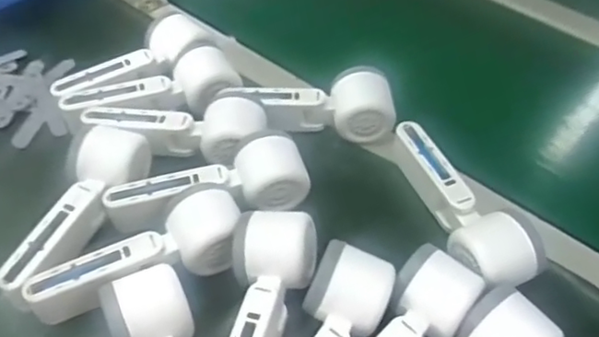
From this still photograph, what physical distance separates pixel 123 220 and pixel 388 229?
0.829 ft

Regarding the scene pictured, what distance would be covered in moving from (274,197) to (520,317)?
0.210 meters

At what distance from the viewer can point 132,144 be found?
0.510 metres

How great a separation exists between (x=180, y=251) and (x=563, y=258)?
0.312 m

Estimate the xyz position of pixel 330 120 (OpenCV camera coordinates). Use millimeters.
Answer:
(29, -46, 577)

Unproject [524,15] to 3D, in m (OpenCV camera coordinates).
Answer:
(0.282, -0.192, 0.761)

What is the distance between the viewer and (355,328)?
0.428m

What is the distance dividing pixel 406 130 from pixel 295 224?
148mm

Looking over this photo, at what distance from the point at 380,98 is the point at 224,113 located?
5.71 inches

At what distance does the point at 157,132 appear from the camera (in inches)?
21.32

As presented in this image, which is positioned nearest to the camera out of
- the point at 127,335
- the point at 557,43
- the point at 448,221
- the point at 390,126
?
the point at 127,335

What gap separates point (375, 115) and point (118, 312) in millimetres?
285

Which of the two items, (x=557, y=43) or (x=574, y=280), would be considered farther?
(x=557, y=43)

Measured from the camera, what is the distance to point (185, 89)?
22.60 inches

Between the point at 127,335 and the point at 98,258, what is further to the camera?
the point at 98,258

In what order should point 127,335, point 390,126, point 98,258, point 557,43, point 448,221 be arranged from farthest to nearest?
1. point 557,43
2. point 390,126
3. point 448,221
4. point 98,258
5. point 127,335

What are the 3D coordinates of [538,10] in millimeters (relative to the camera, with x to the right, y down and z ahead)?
(311, -206, 790)

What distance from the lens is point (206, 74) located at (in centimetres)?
58.3

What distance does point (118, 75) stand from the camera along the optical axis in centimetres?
58.6

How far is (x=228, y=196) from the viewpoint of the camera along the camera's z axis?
1.585 ft

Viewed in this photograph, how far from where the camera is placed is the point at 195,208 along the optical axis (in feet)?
1.543

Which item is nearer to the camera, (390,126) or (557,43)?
(390,126)

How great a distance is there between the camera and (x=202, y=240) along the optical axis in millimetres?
459
